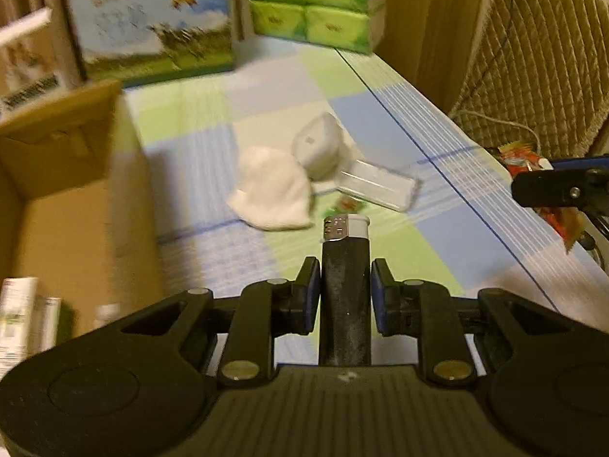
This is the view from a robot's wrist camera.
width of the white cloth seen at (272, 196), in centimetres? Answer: Close to 7.8 cm.
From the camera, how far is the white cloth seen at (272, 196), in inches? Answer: Close to 14.4 in.
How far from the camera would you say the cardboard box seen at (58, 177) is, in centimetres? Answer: It's about 35.7 cm away.
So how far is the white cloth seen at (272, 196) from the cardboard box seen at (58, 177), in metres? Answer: ~0.294 m
